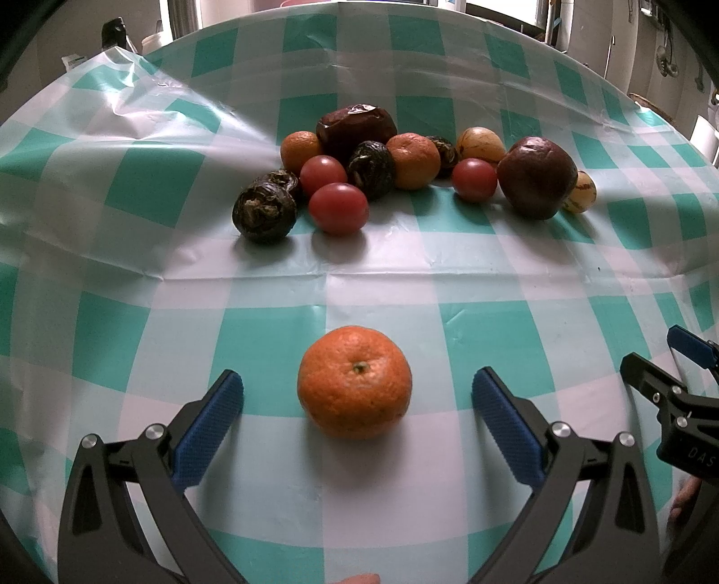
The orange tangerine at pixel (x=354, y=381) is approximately 1.5 inches in width.
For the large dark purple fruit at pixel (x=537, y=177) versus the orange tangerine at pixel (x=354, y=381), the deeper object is the large dark purple fruit.
